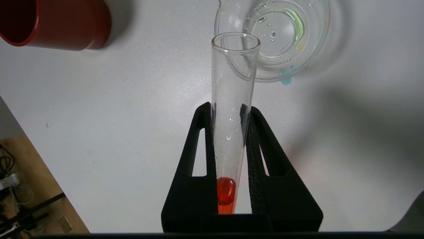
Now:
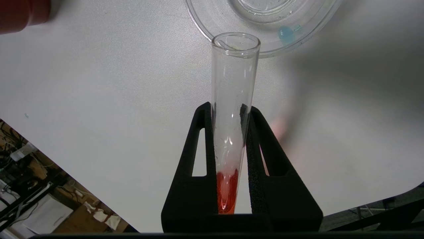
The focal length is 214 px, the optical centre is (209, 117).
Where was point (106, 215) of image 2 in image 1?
out of view
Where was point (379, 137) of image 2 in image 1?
[360, 168]
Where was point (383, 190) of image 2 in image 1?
[368, 225]
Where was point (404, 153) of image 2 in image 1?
[382, 185]
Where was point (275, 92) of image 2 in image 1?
[273, 121]
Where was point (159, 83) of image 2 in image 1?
[177, 105]
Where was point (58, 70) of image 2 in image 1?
[93, 86]
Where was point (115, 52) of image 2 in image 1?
[148, 76]
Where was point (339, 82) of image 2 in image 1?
[325, 116]
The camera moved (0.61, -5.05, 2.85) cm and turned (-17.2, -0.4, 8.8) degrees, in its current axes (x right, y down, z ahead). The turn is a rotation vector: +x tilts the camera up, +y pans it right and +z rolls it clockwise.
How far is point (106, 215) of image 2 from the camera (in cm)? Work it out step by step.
In image 1: out of view, so can't triangulate
Depth by eye ≈ 204.4 cm
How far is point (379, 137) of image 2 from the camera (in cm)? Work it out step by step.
In image 1: (360, 168)
Lens distortion: small
Corrected for the turn = (360, 168) rotated by (17.2, 0.4, -8.8) degrees = (362, 80)
Disparity in y = 80 − 137 = -57 px
Pixels from centre = 80 − 117 = -37 px
Depth = (focal length × move down − pixels from centre × move ahead) / disparity = (214 × (-5.05) − (-37) × 2.85) / (-57) = (-1080.7 − (-105.45)) / (-57) = -975.25 / (-57) = 17.1 cm
